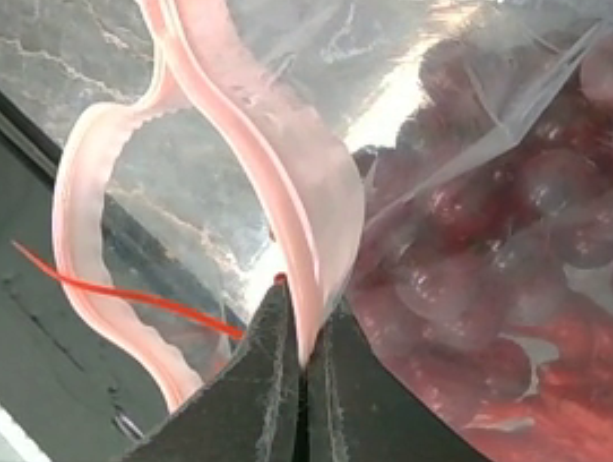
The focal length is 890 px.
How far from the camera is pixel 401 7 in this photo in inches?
14.37

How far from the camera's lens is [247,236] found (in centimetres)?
40.9

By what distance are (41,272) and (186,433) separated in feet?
1.301

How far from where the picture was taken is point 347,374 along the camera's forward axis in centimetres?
10.3

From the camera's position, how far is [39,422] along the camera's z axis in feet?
1.548

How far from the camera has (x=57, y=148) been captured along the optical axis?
45.9 cm

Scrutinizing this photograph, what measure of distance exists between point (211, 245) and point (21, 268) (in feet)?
0.383

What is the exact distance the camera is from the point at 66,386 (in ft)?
1.517

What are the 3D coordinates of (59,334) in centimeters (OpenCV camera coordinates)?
(-12.7, 5.3, 46.2)

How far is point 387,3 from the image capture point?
367 mm

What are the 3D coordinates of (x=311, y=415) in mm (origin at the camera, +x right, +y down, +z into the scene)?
(1, 20, 99)

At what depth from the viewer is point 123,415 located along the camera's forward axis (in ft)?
1.472

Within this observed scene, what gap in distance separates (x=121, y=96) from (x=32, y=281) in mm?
111

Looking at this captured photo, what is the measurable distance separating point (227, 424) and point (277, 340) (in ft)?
0.091

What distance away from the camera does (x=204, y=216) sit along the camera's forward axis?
1.374 ft

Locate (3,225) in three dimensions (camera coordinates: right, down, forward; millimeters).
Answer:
(-161, -3, 471)
